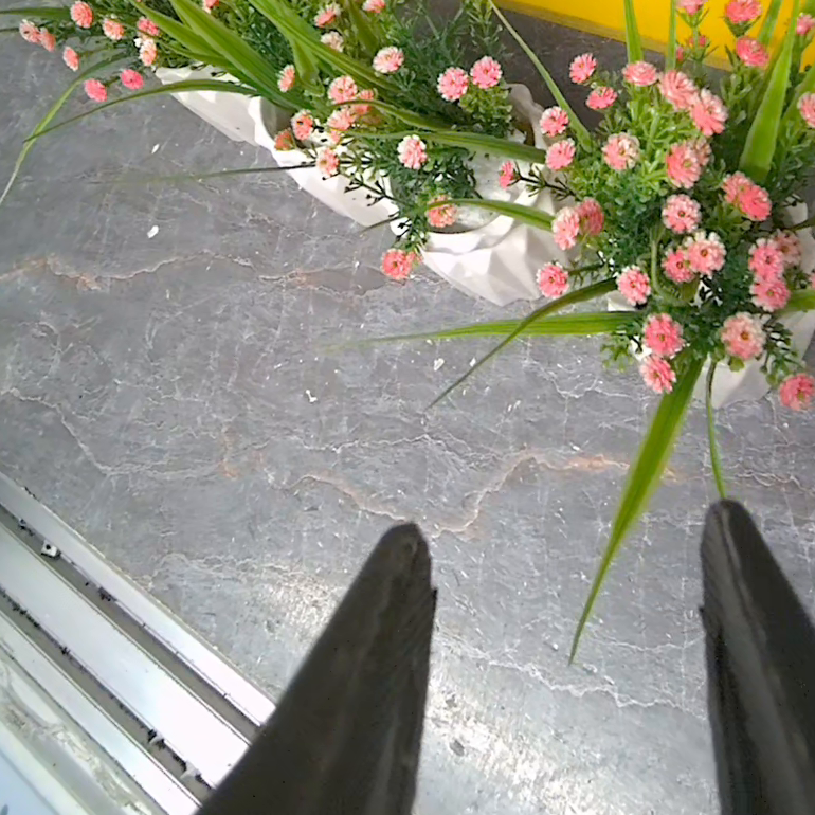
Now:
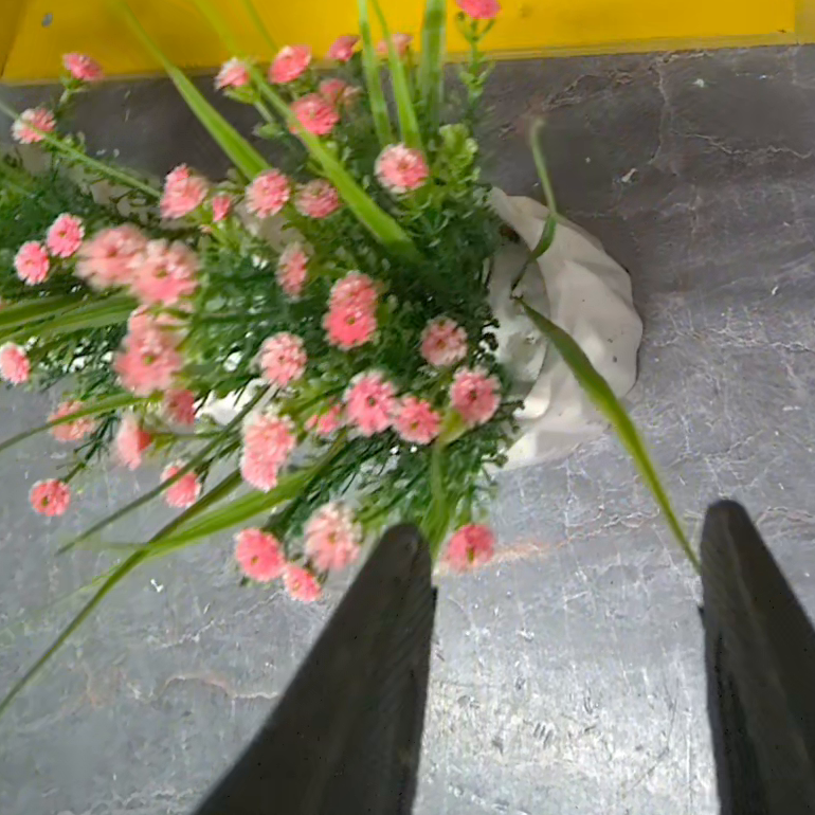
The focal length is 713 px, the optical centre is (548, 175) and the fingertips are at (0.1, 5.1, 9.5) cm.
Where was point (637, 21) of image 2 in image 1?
out of view
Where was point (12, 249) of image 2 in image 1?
[427, 68]
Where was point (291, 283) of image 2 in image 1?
[678, 169]
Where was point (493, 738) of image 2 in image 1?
[597, 613]
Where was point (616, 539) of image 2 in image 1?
[746, 489]
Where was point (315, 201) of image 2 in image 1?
[705, 116]
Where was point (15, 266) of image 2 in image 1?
[438, 81]
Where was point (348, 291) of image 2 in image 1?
[740, 185]
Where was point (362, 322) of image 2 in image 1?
[760, 207]
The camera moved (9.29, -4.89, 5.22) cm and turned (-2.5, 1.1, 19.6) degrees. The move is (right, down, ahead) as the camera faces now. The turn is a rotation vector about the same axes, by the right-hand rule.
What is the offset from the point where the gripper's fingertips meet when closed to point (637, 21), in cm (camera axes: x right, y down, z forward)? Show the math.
In image 1: out of view, so can't triangulate
Depth by eye ≈ 30.7 cm
Right of the camera ≈ 3.8 cm
Down from the camera ≈ -6.2 cm
Offset = (right, down, depth) - fingertips = (3.8, -6.2, 30.7) - (0.1, 5.1, 9.5) = (3.7, -11.3, 21.2) cm
If I closed now, would that point be between the fingertips? no
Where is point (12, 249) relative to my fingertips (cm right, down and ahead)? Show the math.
In image 1: (427, 68)
Lens distortion: small
With the camera's turn undone = (427, 68) rotated by (2.5, -1.1, -19.6) degrees = (378, 86)
Disparity in x = 378 - 12 = 366 px
Pixels from centre = 378 - 548 = -170 px
Depth = (focal length * move right - pixels from centre * move ahead) / disparity = (713 * 9.29 - (-170) * 5.22) / 366 = (6623.77 - (-887.4)) / 366 = 7511.17 / 366 = 20.5 cm
Right of the camera ≈ -15.5 cm
Down from the camera ≈ 2.0 cm
Offset = (right, down, depth) - fingertips = (-15.5, 2.0, 20.5) - (0.1, 5.1, 9.5) = (-15.6, -3.1, 11.0) cm
If I closed now, would that point be between the fingertips? no
